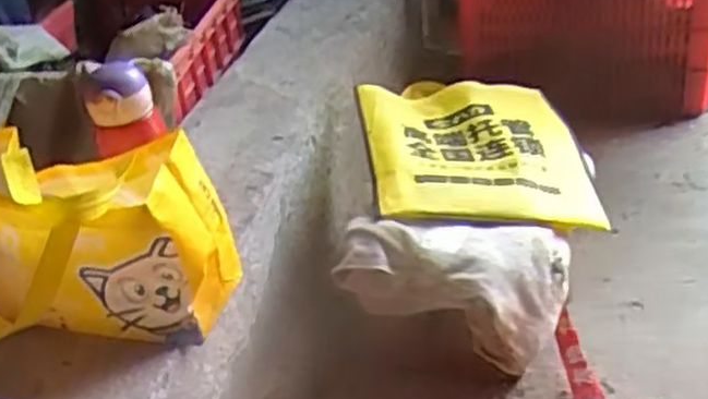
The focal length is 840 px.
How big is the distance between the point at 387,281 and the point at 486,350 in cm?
15.2

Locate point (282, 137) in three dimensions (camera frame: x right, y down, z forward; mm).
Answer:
(-99, -85, 1147)

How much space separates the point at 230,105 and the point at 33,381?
0.58 metres

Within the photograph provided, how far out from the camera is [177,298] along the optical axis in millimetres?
791

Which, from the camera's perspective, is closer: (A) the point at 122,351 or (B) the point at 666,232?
(A) the point at 122,351

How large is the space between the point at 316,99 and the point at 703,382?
639 millimetres

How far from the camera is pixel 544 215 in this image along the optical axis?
1081 millimetres

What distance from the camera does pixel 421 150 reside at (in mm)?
1143

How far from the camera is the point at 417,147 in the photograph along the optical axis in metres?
1.15

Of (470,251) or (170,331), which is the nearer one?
(170,331)

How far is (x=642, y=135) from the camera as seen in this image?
160.7cm

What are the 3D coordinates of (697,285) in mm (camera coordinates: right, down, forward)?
(488, 122, 1204)

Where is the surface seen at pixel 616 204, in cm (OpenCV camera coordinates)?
(41.9, 0.8, 135.1)

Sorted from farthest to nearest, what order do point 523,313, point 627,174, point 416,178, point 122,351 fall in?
1. point 627,174
2. point 416,178
3. point 523,313
4. point 122,351

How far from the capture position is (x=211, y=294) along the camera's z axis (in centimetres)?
82.2

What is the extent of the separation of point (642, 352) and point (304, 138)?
1.747 ft

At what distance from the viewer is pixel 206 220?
0.80m

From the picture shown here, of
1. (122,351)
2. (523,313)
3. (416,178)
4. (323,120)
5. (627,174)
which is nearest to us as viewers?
(122,351)

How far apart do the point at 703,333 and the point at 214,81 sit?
848mm

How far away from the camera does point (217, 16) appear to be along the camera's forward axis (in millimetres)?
1563

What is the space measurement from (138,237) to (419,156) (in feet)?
1.59

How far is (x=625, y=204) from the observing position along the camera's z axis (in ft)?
4.51

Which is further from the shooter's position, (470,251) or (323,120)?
(323,120)
